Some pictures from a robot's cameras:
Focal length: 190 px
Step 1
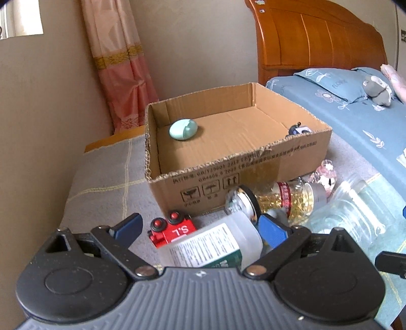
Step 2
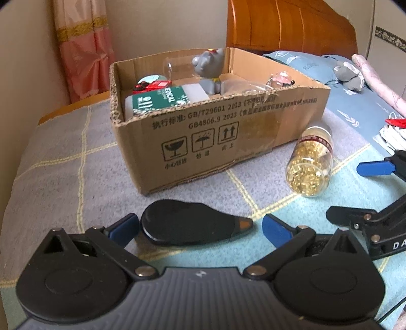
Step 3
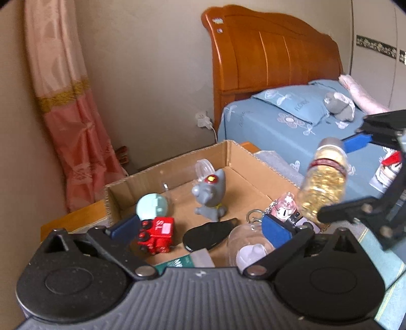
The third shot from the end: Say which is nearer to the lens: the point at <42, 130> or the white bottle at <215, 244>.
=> The white bottle at <215, 244>
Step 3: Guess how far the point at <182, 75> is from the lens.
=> 40.1 inches
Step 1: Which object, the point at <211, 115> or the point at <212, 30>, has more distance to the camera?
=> The point at <212, 30>
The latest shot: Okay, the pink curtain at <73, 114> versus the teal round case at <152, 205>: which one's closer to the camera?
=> The teal round case
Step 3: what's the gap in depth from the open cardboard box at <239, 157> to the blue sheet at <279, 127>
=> 17.4 inches
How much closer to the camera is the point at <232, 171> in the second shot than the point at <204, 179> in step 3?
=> 2.9 inches
